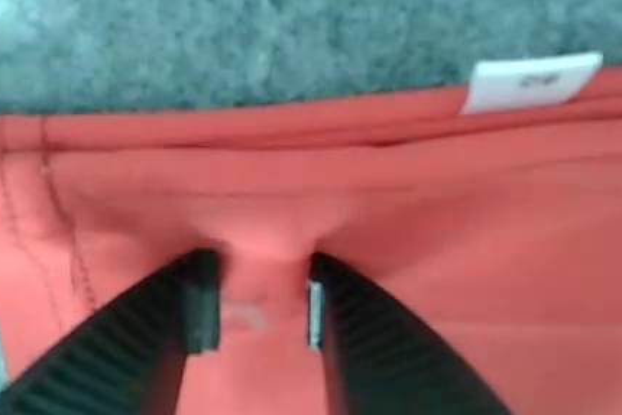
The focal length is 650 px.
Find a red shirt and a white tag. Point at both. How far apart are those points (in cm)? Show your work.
Red shirt: at (488, 219), depth ≈ 11.9 cm
White tag: at (534, 81), depth ≈ 10.8 cm
Difference in the image plane ≈ 2.4 cm
Depth difference = 11.9 − 10.8 = 1.1 cm
Total distance = √(difference in the image plane² + depth difference²) = √(2.4² + 1.1²) = 2.6 cm
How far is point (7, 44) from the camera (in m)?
0.110
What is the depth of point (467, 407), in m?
0.088
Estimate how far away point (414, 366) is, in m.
0.096
